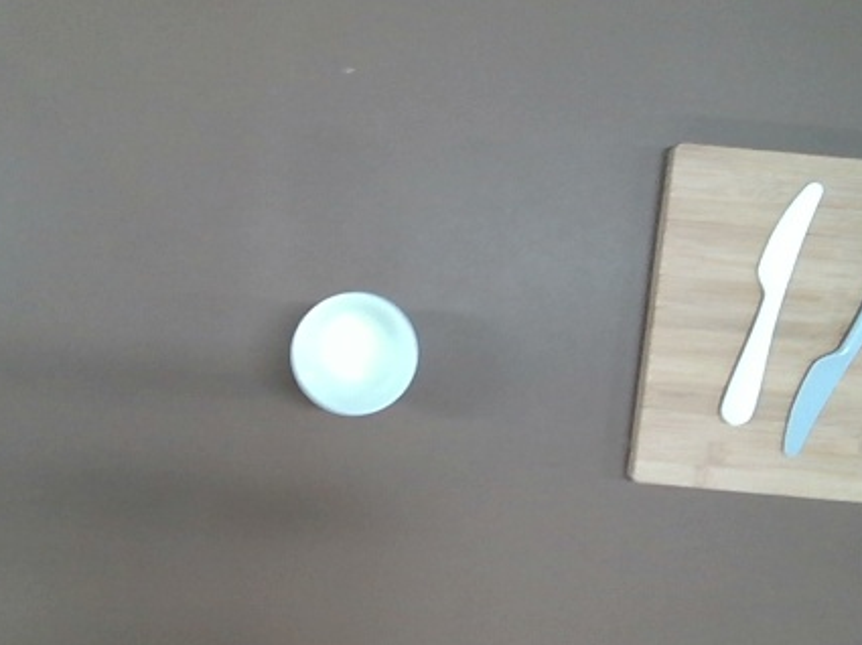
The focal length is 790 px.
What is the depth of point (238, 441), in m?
0.578
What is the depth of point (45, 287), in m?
0.565
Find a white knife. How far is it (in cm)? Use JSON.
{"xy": [781, 252], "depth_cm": 54.2}
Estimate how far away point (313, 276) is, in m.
0.563
